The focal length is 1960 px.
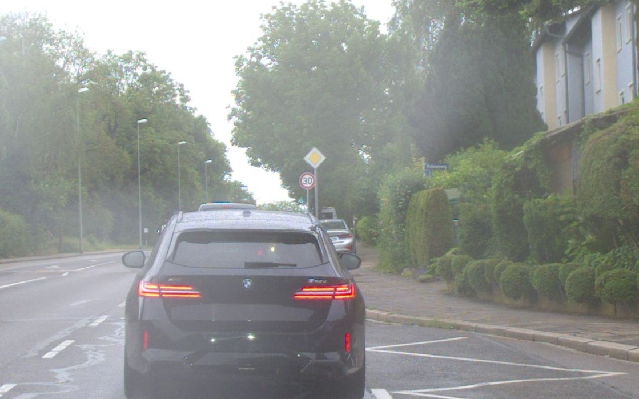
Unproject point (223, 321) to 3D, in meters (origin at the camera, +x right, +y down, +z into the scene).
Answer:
(-0.69, 0.88, 14.13)

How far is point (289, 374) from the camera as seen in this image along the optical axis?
14096 mm

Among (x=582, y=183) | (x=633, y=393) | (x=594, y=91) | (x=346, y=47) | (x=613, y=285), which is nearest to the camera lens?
(x=633, y=393)

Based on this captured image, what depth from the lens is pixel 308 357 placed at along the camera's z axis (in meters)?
14.2

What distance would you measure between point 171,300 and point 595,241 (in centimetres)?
1486

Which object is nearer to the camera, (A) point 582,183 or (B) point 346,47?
(A) point 582,183

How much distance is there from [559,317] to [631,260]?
1.66 meters

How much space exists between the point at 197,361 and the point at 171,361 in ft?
0.65

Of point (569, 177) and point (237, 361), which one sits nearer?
point (237, 361)

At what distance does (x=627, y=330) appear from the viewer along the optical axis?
75.0ft

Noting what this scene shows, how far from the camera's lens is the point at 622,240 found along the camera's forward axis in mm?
27573

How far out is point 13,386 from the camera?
16.6m

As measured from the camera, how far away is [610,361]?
64.8ft

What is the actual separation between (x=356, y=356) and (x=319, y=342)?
11.6 inches

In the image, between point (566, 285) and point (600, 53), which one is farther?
point (600, 53)

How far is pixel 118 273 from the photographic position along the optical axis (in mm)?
14157

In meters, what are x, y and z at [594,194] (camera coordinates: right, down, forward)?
(3.70, -0.06, 26.55)

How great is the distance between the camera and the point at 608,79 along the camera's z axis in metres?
78.2

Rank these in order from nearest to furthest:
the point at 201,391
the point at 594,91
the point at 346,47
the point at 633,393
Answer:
the point at 201,391 → the point at 633,393 → the point at 346,47 → the point at 594,91

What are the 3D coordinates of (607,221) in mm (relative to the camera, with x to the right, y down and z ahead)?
(3876, 293, 26502)

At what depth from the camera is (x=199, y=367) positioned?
14125 mm

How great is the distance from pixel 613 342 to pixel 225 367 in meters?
8.30

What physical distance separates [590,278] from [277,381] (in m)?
12.8
